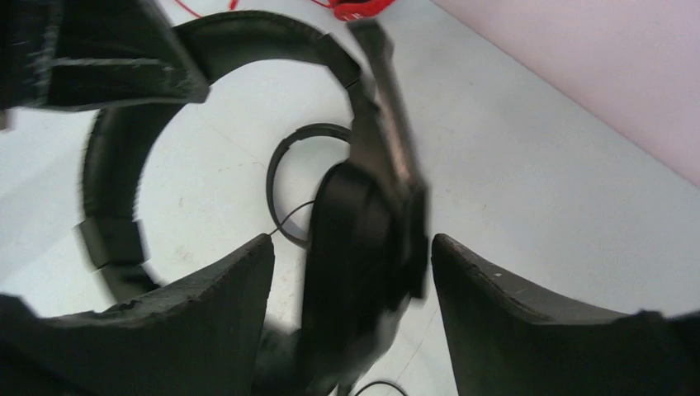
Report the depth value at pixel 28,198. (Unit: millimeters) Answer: Close to 432 mm.
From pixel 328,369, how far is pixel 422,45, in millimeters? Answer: 525 mm or so.
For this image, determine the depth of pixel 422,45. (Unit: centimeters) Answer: 55.0 cm or so.
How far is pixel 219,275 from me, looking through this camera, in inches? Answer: The depth is 3.8 in.
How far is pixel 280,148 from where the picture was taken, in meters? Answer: About 0.451 m.
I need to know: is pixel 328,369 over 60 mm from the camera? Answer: yes
